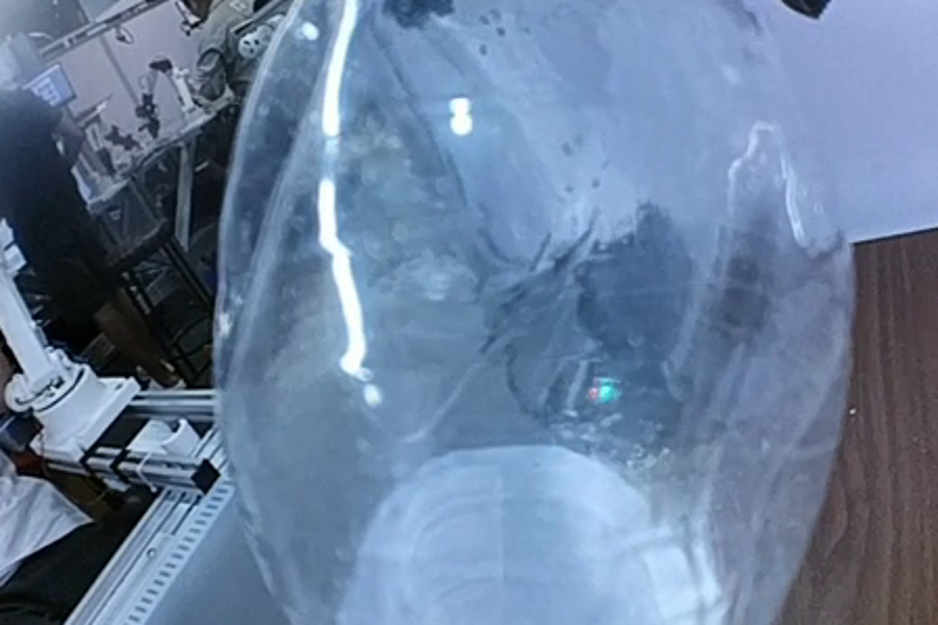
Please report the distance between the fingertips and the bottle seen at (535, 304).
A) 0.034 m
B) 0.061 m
B) 0.061 m
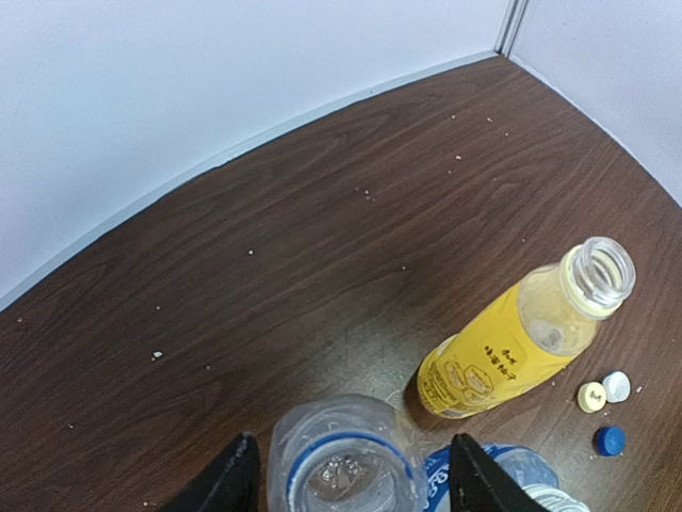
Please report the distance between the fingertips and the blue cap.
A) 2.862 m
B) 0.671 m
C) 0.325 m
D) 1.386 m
C) 0.325 m
